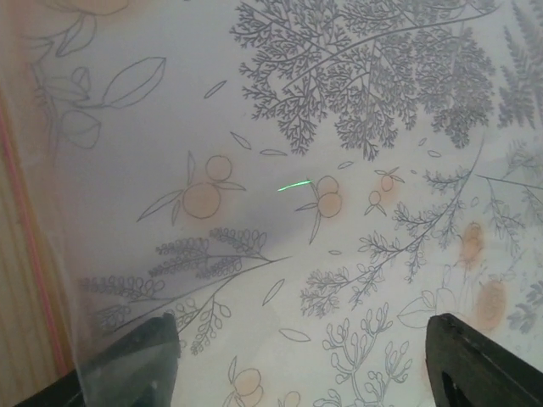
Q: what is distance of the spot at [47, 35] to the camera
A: Looks like 0.090m.
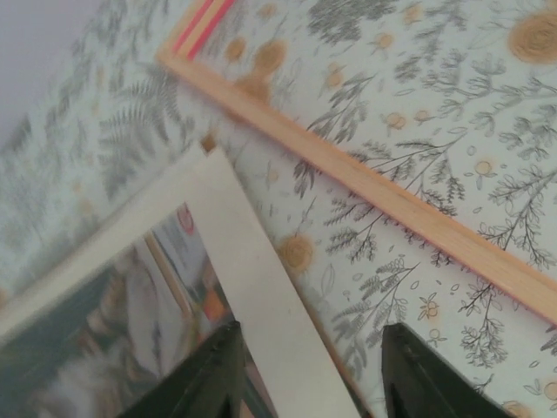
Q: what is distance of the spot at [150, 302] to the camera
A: Looks like 0.310m.
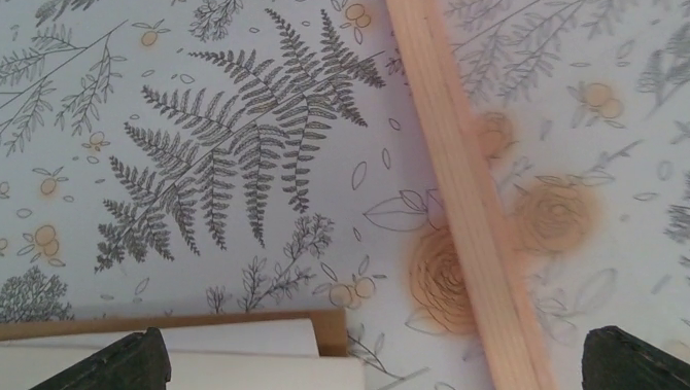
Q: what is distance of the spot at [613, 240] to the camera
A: Looks like 0.160m.
